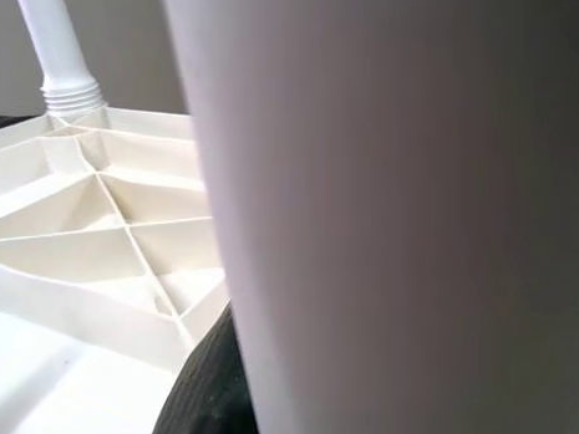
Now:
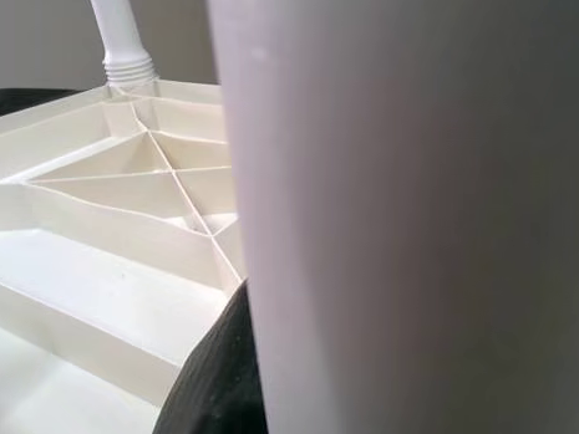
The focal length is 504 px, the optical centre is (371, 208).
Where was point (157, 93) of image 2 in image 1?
[106, 124]
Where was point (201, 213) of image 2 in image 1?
[162, 281]
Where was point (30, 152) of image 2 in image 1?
out of view
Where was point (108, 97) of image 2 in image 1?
[48, 130]
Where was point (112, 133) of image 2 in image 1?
[52, 176]
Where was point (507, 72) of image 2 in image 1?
out of view
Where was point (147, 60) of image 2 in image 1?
[93, 85]
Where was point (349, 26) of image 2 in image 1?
out of view
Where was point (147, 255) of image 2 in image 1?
[97, 342]
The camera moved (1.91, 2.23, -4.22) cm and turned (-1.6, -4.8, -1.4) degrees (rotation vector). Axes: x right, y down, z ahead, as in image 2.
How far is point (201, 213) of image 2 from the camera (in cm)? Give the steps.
In image 1: (162, 281)
Lens distortion: small
With the camera's turn undone = (162, 281) rotated by (1.6, 4.8, 1.4) degrees = (209, 260)
Disparity in y = 260 - 213 = 47 px
Pixels from centre = 260 - 208 = 52 px
Depth = (focal length * move down - pixels from centre * move ahead) / disparity = (504 * 2.23 - 52 * (-4.22)) / 47 = (1123.92 - (-219.44)) / 47 = 1343.36 / 47 = 28.6 cm
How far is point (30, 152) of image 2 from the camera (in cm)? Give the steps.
In image 1: out of view, so can't triangulate
Depth ≈ 40.1 cm
